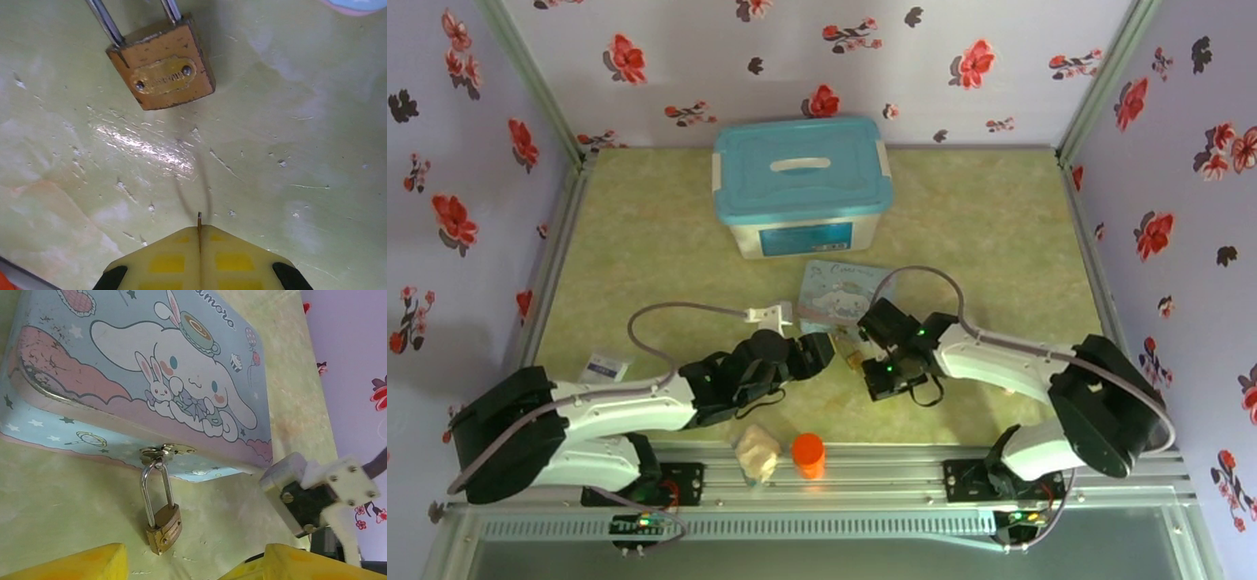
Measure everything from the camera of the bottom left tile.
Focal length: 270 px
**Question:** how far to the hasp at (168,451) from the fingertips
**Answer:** 7.3 centimetres

